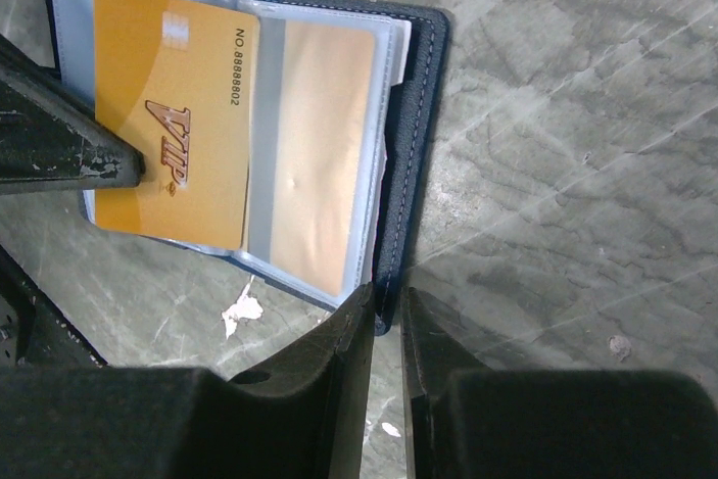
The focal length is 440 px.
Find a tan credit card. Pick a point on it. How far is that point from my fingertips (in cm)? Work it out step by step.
Where the fingertips would meet: pixel (386, 295), depth ≈ 14.9 cm
Tan credit card: pixel (174, 43), depth ≈ 14.8 cm
Forward = object depth − fingertip depth = 14.8 − 14.9 = -0.1 cm
Right of the fingertips ≈ -7.1 cm
Down from the fingertips ≈ -8.5 cm
Distance = √(forward² + right² + down²) = √((-0.1)² + (-7.1)² + (-8.5)²) = 11.1 cm
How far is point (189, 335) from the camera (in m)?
0.223
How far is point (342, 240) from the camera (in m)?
0.153
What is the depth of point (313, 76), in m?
0.140
